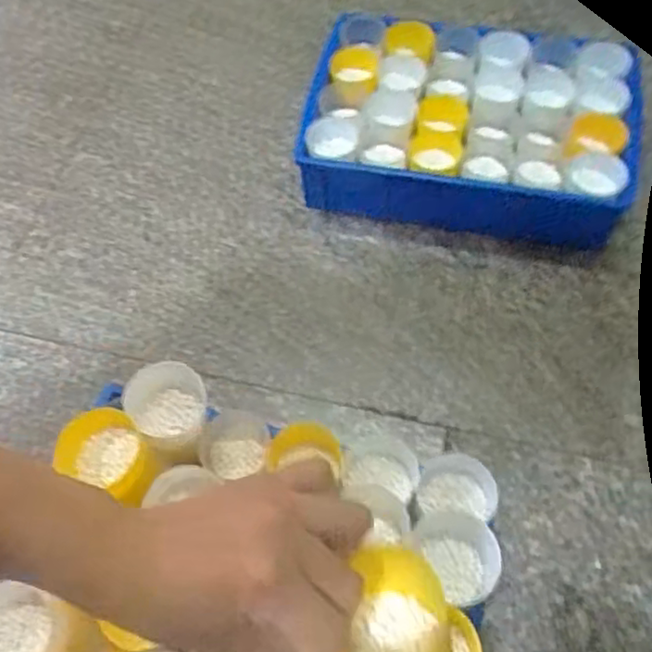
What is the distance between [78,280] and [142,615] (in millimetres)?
654

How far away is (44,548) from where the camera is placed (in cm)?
25.2

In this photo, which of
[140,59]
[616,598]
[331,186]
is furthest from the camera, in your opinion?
[140,59]

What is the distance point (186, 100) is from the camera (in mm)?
1007

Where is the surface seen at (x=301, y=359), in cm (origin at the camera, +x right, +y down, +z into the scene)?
(-2.9, 4.0, 79.0)

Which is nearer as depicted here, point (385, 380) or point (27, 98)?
point (385, 380)

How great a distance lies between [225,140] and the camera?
3.198 feet

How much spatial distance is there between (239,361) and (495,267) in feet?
1.107

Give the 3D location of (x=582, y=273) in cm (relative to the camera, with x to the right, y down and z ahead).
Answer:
(31.5, -6.4, 82.2)

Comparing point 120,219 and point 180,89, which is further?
point 180,89

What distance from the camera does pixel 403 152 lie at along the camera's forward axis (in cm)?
82.0

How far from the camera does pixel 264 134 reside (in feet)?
3.174

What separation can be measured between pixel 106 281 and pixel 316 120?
0.333m

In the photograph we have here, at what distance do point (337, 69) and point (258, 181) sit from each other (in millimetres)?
177

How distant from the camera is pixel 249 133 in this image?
979mm

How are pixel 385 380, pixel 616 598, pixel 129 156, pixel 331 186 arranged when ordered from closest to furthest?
pixel 616 598
pixel 385 380
pixel 331 186
pixel 129 156

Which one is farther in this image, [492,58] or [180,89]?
[180,89]

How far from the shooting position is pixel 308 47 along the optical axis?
1.027 m

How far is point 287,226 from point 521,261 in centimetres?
30.0

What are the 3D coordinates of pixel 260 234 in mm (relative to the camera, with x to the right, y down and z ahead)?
(-85, -119, 870)

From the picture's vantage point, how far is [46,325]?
0.821 m

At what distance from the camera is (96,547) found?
0.857 feet

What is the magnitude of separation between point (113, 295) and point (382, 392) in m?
0.358
